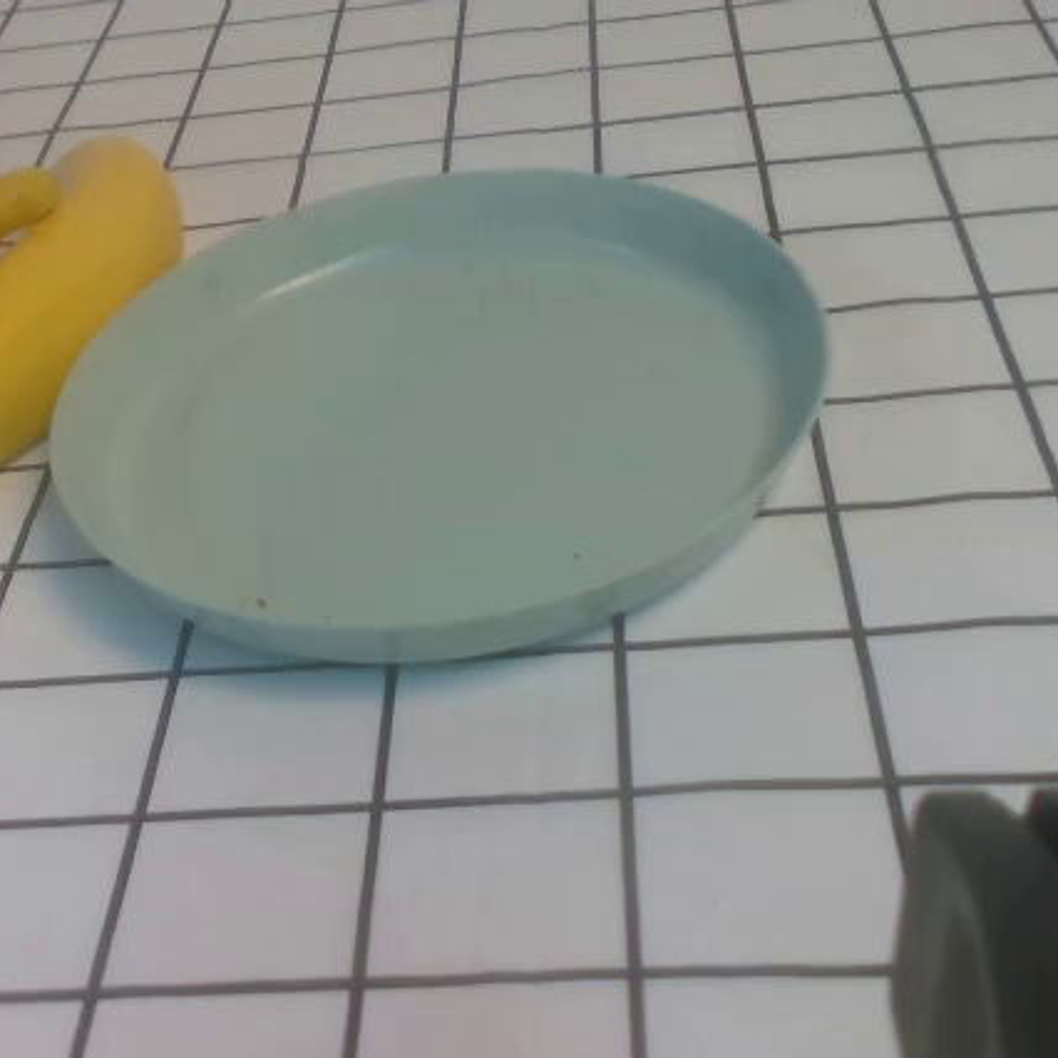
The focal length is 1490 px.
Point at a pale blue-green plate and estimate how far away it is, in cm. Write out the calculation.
Position in the image: (433, 413)
Edges: (55, 473), (825, 363)
Apparent span = sqrt((825 - 55)^2 + (473 - 363)^2) = 778 px
Actual span: about 18.2 cm
Depth = focal length * actual span / apparent span = 1490 * 18.2 / 778 = 34.9 cm
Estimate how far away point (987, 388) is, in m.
0.362
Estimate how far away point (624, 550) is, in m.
0.330
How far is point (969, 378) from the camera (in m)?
0.366
